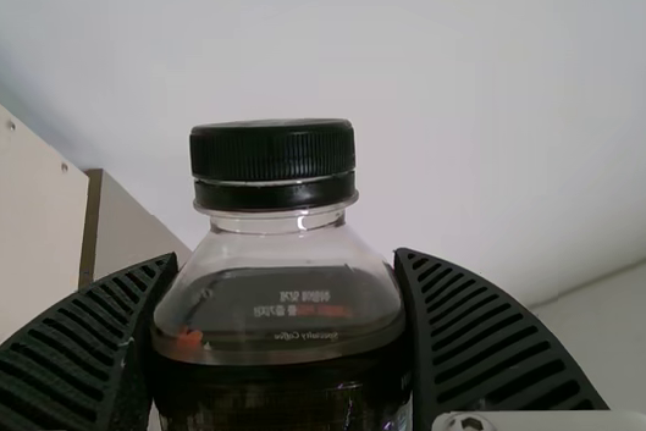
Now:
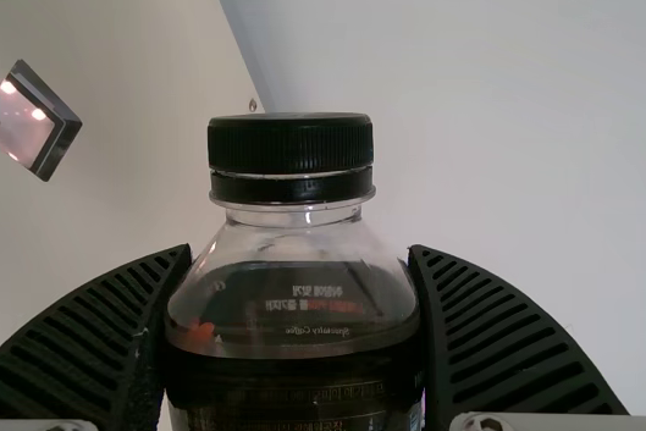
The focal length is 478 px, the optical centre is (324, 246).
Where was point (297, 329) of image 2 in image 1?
moved
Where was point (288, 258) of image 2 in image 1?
moved
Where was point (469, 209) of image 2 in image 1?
[185, 55]
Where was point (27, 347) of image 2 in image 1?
on the gripper
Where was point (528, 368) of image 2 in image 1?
on the gripper
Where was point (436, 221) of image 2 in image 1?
[162, 80]
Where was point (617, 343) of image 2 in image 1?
[397, 169]
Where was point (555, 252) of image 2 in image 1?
[291, 83]
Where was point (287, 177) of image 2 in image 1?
moved
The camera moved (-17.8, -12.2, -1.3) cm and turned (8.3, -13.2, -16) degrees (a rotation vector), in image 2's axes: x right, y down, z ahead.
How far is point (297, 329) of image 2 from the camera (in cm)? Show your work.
Same point in image 1: it moved, so can't triangulate
Depth by eye: about 9.2 cm
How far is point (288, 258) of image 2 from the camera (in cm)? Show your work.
Same point in image 1: it moved, so can't triangulate
Depth by eye: about 10.0 cm
